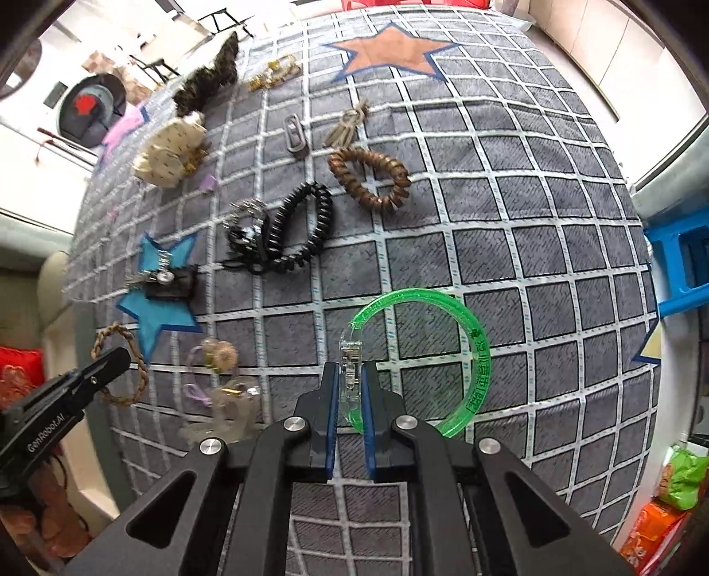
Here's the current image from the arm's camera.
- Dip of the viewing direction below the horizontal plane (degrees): 75°
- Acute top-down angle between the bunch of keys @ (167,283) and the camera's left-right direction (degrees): 6°
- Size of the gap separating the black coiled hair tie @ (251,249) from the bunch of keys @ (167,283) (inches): 1.1 in
